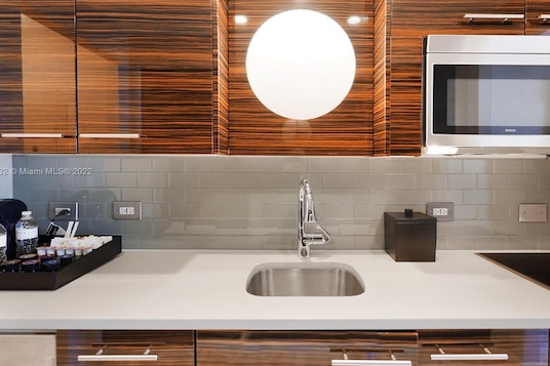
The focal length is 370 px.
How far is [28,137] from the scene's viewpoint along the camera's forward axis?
139 cm

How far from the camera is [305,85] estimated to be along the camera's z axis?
1645 millimetres

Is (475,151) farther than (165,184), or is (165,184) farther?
(165,184)

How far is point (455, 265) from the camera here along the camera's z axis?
1520 mm

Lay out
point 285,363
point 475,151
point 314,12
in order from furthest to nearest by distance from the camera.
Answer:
point 314,12
point 475,151
point 285,363

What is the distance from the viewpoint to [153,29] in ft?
4.49

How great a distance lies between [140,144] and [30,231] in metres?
0.65

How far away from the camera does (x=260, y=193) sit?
176cm

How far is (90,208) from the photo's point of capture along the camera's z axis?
5.89 feet

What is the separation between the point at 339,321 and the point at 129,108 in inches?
40.6

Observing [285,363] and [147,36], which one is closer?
[285,363]

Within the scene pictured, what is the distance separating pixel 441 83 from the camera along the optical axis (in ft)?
4.09

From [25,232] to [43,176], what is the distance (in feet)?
1.07

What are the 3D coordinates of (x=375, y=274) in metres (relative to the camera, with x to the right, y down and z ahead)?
(0.38, 0.35, 1.42)

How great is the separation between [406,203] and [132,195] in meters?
1.29

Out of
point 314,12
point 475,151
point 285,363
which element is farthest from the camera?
point 314,12

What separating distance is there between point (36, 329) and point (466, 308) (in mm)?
1232

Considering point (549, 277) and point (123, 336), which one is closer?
point (123, 336)

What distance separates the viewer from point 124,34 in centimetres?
137

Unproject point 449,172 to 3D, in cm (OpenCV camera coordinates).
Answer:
(83, -5, 172)

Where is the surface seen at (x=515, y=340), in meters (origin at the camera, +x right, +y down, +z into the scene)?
(0.69, 0.45, 1.05)

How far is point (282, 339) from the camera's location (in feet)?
3.50

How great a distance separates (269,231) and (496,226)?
3.52ft
